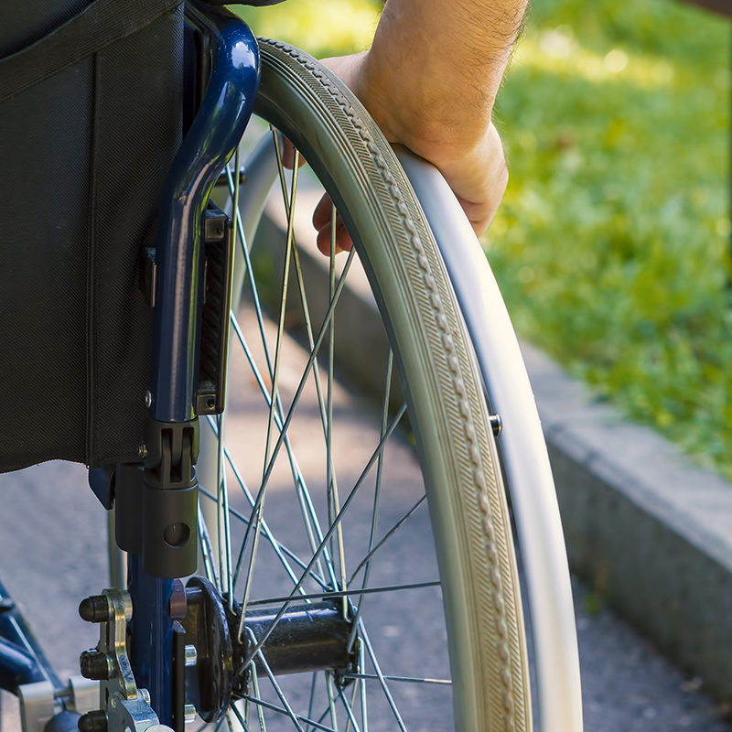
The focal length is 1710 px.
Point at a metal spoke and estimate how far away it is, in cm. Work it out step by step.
Position in the image: (274, 384)
Opposite edges: (245, 604), (296, 154)
Size in the image = sqrt((296 - 245)^2 + (604 - 154)^2) = 453 px
True size: about 22.9 cm
Depth = focal length * true size / size in the image = 1710 * 22.9 / 453 = 86.4 cm
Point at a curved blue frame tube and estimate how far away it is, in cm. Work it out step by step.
Position in the image: (184, 305)
Opposite edges: (162, 722), (222, 14)
Size in the image = sqrt((222 - 162)^2 + (722 - 14)^2) = 711 px
True size: about 31.9 cm
Depth = focal length * true size / size in the image = 1710 * 31.9 / 711 = 76.7 cm
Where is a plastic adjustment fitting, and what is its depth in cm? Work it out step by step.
Position in the image: (169, 500)
Opposite edges: (169, 576), (171, 423)
Size in the image = sqrt((171 - 169)^2 + (576 - 423)^2) = 153 px
True size: about 7.1 cm
Depth = focal length * true size / size in the image = 1710 * 7.1 / 153 = 79.4 cm
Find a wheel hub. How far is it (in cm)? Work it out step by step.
Position in the image: (274, 655)
Opposite edges: (197, 651), (350, 633)
Size in the image = sqrt((350 - 197)^2 + (651 - 633)^2) = 154 px
True size: about 7.9 cm
Depth = focal length * true size / size in the image = 1710 * 7.9 / 154 = 87.7 cm
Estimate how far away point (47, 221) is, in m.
0.765
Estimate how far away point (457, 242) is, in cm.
76.5
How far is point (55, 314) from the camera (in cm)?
78.1
